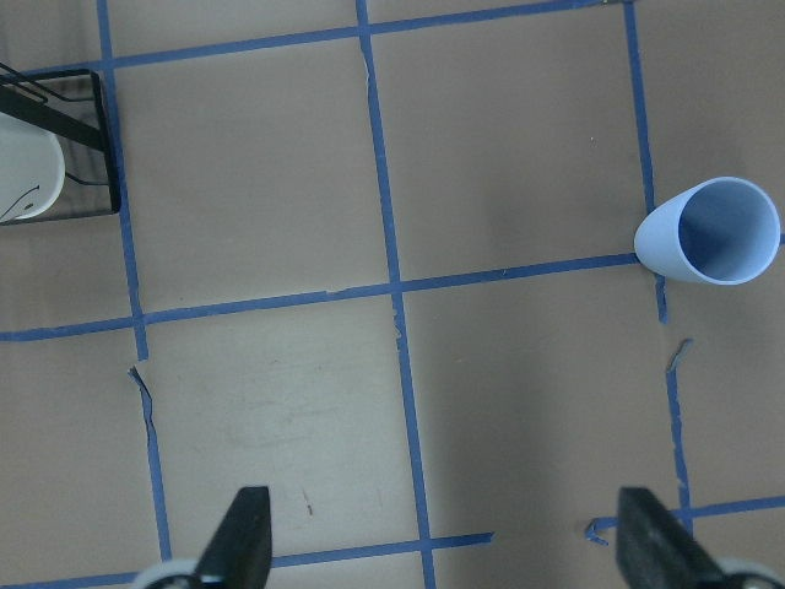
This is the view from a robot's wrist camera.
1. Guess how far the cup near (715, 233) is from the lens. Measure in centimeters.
48.7cm
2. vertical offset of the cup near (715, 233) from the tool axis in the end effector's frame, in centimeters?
7.4cm up
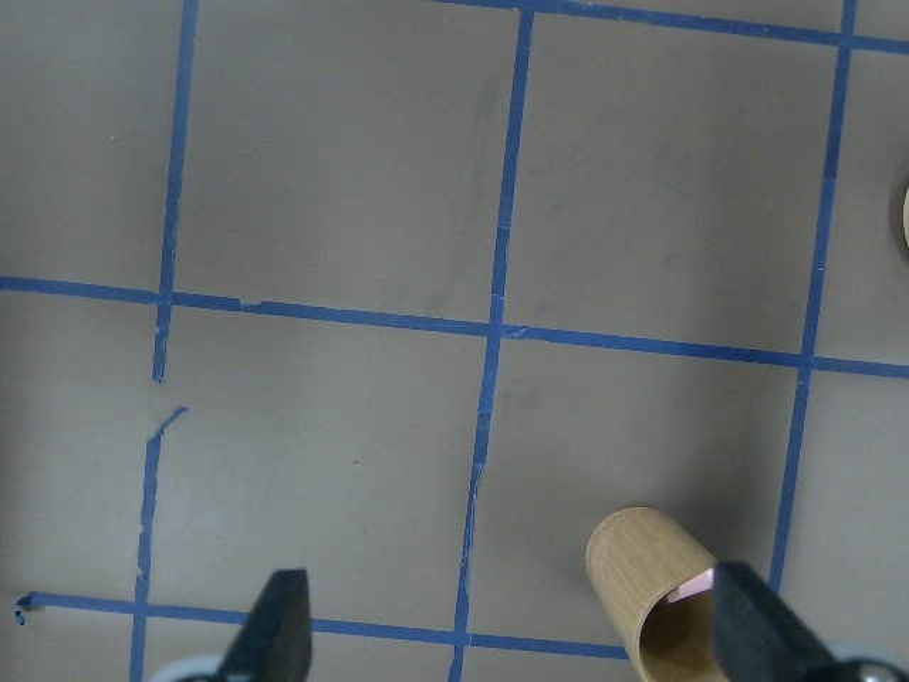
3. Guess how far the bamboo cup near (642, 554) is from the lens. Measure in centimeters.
42.6cm
